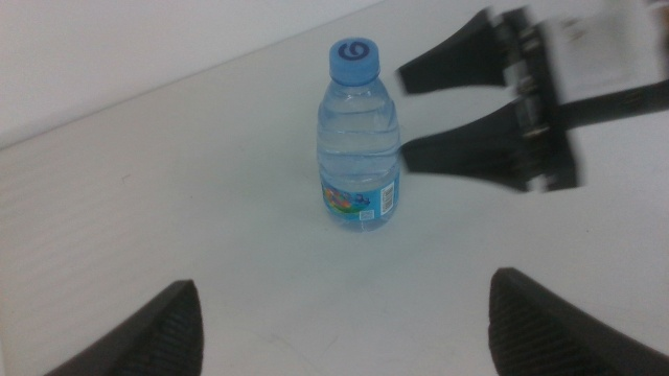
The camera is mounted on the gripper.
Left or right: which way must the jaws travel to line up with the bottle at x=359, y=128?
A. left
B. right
B. right

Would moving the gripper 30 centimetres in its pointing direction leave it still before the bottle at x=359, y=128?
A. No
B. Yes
A. No

